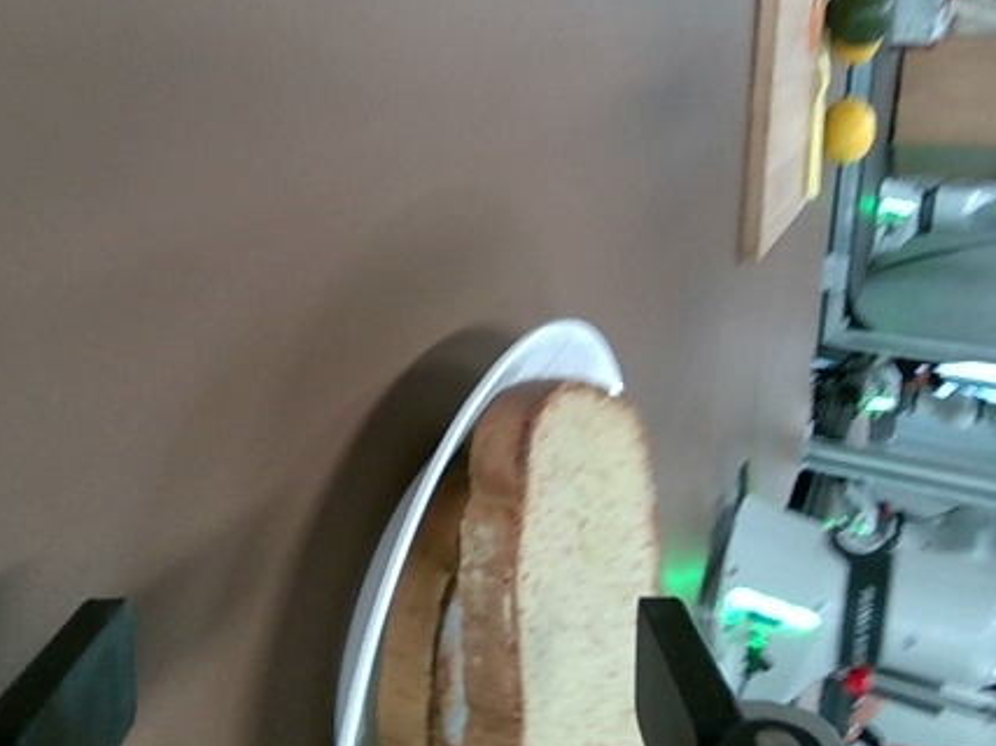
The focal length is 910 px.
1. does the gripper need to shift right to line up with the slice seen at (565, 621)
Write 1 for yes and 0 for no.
1
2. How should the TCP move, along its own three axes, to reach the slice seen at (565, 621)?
right by 4.6 cm, then down by 4.8 cm, then forward by 10.1 cm
